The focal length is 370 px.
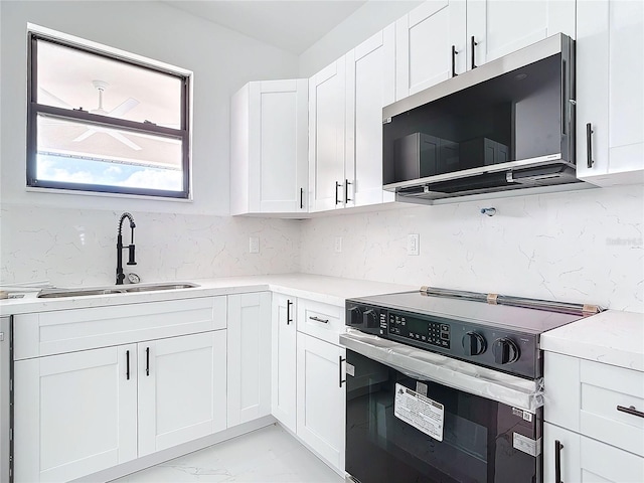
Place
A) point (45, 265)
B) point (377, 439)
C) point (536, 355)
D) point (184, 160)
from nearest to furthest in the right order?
point (536, 355) < point (377, 439) < point (45, 265) < point (184, 160)

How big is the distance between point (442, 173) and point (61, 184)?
2146 mm

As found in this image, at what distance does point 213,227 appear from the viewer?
269cm

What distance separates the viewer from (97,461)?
1717 mm

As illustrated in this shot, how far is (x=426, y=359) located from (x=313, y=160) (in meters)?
1.55

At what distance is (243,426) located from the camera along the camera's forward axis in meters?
2.24

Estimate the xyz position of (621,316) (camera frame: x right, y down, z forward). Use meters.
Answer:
(1.04, 0.26, 1.27)

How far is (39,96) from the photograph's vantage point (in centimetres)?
215

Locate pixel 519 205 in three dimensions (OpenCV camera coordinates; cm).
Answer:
(89, -16, 165)

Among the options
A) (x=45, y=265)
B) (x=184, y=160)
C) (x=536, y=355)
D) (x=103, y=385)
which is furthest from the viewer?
(x=184, y=160)

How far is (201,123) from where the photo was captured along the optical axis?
8.74 feet

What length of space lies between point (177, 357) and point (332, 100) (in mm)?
1727

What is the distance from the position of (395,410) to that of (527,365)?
21.6 inches

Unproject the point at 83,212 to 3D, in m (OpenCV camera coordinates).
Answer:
(-1.42, -0.17, 2.19)

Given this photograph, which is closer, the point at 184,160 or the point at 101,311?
the point at 101,311

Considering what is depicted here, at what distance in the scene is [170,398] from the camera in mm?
1929

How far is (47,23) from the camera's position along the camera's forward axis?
211 cm

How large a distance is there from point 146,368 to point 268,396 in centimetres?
76

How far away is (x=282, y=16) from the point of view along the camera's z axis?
2645mm

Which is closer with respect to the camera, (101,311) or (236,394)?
(101,311)

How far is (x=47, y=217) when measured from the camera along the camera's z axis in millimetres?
2084

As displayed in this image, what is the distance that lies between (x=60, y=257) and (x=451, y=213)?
2.21 meters

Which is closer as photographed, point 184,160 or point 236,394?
point 236,394
